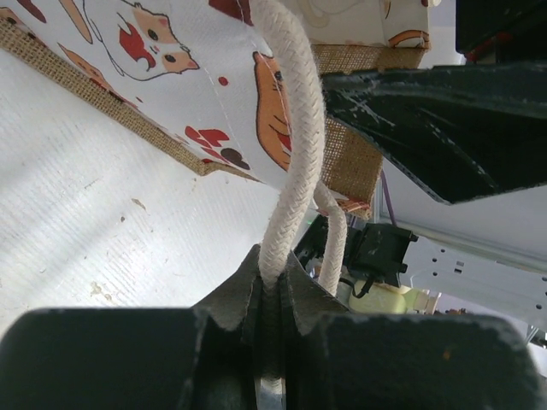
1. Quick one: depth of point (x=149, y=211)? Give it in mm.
Looks like 257 millimeters.
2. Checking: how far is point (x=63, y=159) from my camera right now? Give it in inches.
It's about 7.7 inches away.
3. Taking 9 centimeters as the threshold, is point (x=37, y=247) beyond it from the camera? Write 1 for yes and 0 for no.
1
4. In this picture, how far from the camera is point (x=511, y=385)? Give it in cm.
Roughly 3.0 centimeters.
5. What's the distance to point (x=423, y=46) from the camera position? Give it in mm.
224 millimeters.
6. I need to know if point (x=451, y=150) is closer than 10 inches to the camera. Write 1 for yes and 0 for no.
1
